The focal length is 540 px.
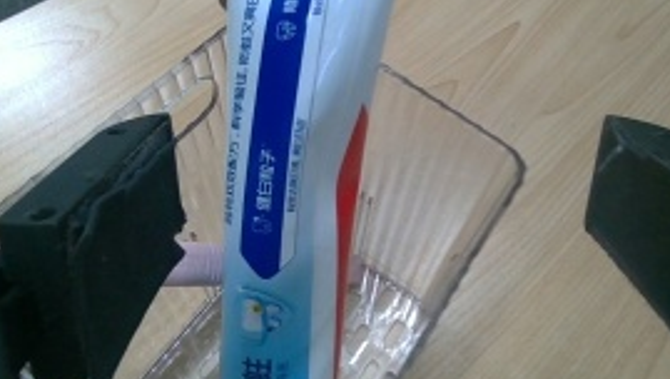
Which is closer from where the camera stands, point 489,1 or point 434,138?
point 434,138

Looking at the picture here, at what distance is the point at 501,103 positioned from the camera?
0.958 feet

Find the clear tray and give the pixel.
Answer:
(459,185)

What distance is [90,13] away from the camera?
31.4 cm

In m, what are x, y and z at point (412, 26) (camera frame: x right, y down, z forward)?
(0.047, -0.099, 0.322)

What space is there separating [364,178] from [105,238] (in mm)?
122

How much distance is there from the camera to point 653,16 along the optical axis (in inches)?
13.36

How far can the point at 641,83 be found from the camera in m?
0.305

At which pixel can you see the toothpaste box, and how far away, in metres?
(305, 165), 0.133 metres

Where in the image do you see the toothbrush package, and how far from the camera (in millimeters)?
(305, 105), 129 millimeters

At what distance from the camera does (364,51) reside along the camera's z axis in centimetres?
13.4

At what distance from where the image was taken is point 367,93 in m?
0.143

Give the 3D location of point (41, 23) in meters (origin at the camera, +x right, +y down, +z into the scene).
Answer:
(-0.169, -0.096, 0.308)

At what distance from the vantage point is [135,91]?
284mm

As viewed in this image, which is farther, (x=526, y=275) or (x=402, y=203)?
(x=526, y=275)

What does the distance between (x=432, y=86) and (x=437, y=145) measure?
14.9cm

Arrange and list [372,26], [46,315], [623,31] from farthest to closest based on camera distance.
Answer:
[623,31] > [372,26] > [46,315]

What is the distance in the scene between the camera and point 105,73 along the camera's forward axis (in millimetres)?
290

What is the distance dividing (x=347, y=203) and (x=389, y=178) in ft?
0.108

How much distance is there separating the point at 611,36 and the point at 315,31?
10.81 inches
